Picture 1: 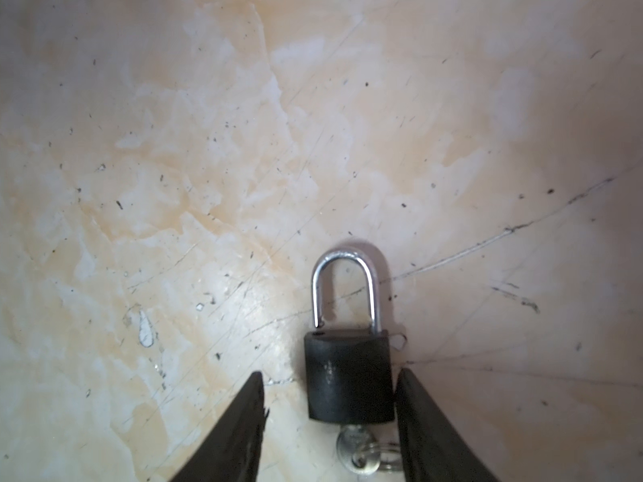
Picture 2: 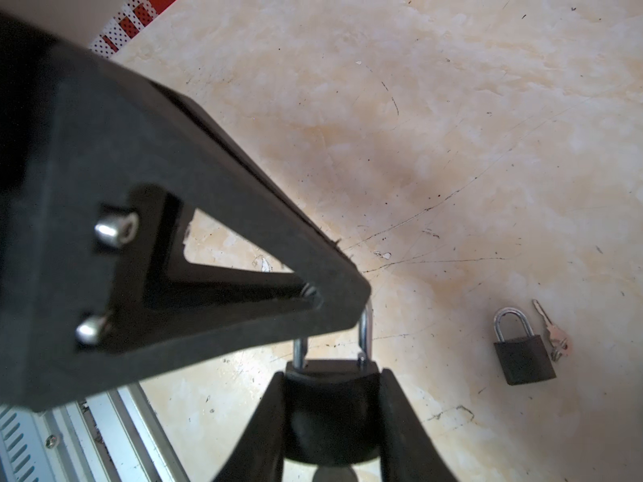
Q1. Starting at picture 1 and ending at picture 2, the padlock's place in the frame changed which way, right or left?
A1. right

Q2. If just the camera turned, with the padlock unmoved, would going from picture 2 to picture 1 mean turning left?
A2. no

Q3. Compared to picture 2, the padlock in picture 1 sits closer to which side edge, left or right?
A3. left

